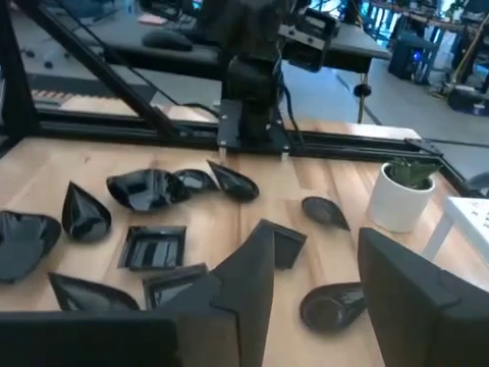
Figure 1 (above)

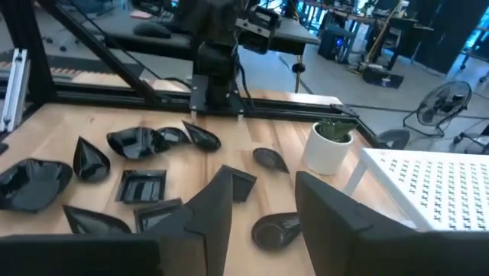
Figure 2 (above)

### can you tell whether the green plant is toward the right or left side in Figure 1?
Right.

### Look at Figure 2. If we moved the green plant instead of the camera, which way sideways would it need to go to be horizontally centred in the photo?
Left.

